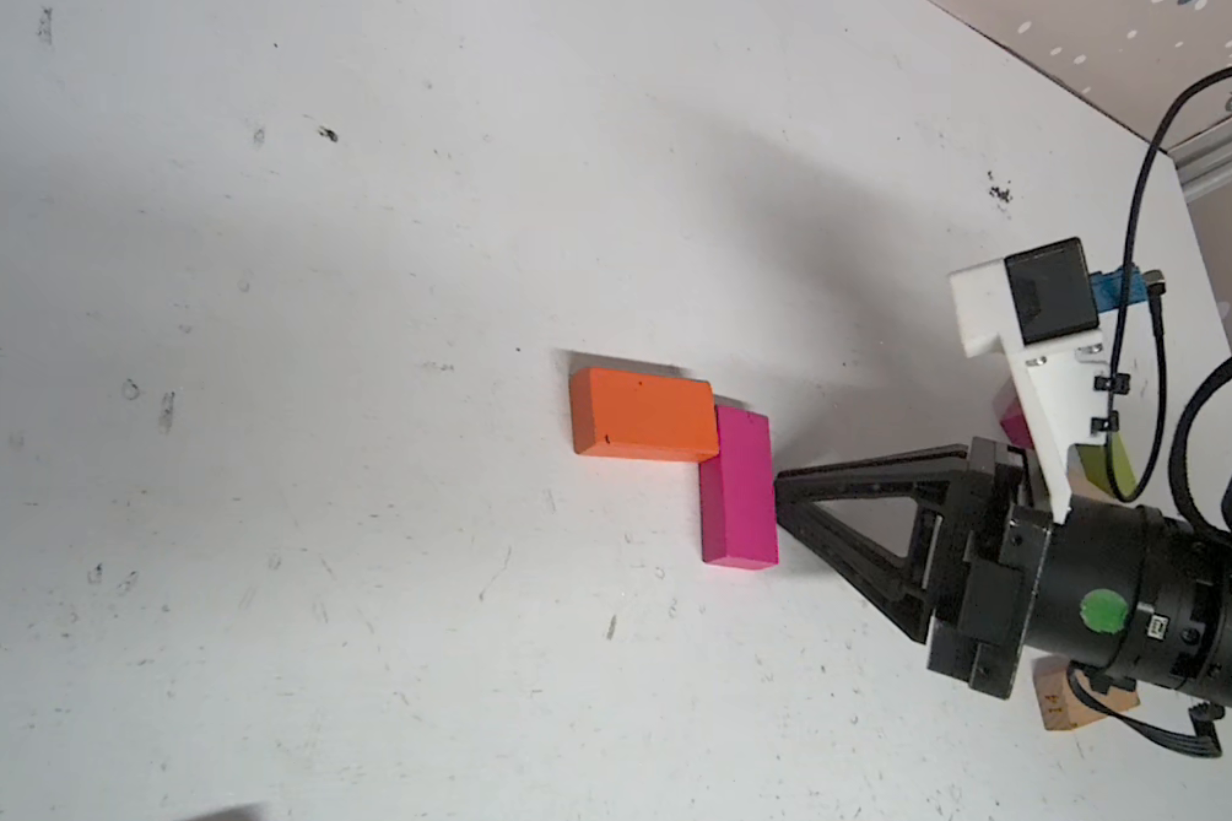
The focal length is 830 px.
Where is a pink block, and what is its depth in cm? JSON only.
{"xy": [739, 475], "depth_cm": 33.4}
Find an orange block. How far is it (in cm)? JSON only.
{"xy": [632, 414], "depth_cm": 31.2}
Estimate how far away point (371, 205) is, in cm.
29.3
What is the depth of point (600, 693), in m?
0.287
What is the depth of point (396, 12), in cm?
32.5
